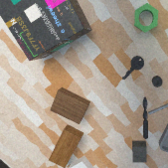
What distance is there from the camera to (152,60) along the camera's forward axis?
15.28 inches

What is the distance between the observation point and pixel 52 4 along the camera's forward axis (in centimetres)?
34.5

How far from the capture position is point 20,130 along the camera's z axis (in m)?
0.48

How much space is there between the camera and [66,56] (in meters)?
0.42

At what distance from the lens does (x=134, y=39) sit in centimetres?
38.9

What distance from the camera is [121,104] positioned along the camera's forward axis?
0.42m

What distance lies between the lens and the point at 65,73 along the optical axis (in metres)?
0.43

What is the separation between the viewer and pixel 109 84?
1.366ft
